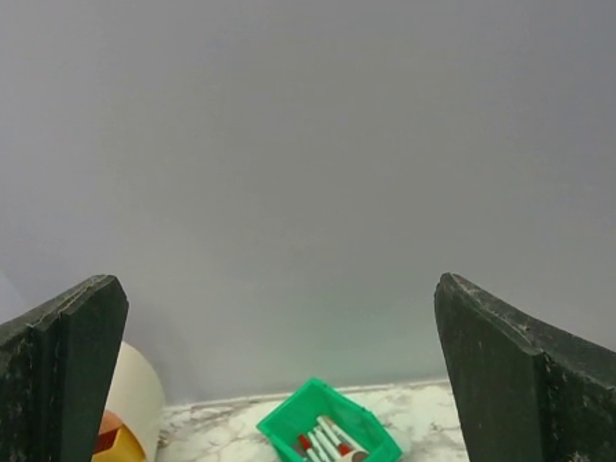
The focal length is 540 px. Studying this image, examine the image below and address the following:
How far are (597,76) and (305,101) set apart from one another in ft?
1.13

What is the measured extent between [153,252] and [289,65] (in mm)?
397

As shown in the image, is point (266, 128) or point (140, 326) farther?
point (140, 326)

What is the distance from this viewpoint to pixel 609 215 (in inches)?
27.32

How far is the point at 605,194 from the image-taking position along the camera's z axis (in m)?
0.68

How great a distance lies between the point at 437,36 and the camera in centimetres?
62.7

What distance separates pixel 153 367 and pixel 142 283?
7.90 inches

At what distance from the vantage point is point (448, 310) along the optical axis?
0.14 metres

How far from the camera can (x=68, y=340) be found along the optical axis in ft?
0.37

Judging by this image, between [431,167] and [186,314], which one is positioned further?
[186,314]

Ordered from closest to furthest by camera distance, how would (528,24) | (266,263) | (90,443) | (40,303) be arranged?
(90,443)
(528,24)
(266,263)
(40,303)

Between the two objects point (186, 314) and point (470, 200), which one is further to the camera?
point (186, 314)

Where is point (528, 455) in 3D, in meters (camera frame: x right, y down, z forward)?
(0.037, 0.037, 0.090)

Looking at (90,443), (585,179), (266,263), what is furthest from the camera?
(266,263)

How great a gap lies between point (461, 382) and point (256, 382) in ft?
2.97

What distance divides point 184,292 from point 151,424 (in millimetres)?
216

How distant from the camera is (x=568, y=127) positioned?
2.133ft

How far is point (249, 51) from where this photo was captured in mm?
681

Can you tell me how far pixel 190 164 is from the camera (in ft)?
2.58

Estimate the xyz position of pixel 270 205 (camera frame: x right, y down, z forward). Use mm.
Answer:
(-56, -38, 793)

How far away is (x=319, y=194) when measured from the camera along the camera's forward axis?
76.8 cm

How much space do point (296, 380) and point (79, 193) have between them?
1.604ft

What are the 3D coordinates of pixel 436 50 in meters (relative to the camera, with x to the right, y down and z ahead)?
(0.152, -0.214, 0.634)
